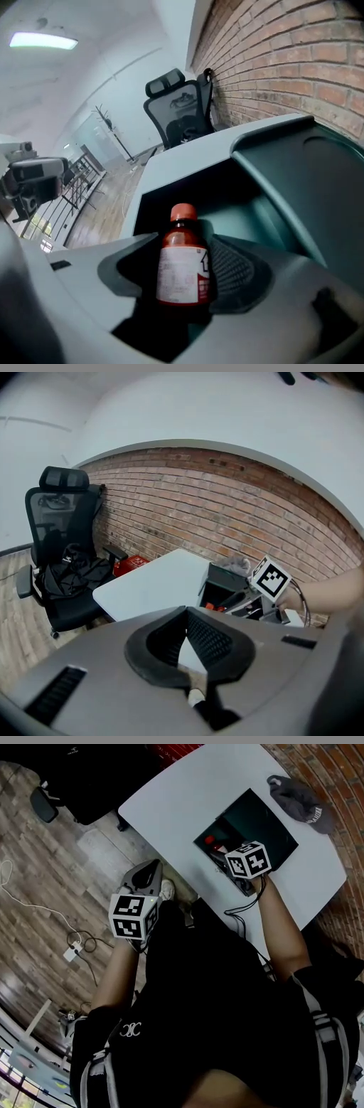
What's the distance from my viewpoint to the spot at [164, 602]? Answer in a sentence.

Relative to the camera, the spot at [164, 602] sits at a depth of 297 mm.

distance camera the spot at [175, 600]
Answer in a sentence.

The picture puts the spot at [175, 600] at a depth of 321 mm.

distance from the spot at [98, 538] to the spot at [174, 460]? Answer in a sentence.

The Euclidean distance from the spot at [98, 538] to the spot at [174, 460] measures 1240 mm.

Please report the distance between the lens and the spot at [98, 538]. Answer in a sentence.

From the viewpoint of this photo, the spot at [98, 538] is 1175 mm away.

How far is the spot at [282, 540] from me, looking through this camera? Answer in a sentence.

The scene depth at the spot at [282, 540] is 503 mm.

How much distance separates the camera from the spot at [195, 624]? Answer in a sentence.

Relative to the camera, the spot at [195, 624] sits at a depth of 89 mm.

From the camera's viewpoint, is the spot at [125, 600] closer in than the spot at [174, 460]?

Yep.

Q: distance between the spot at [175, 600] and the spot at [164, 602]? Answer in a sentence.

The 3D distance between the spot at [175, 600] and the spot at [164, 602] comes to 40 mm.

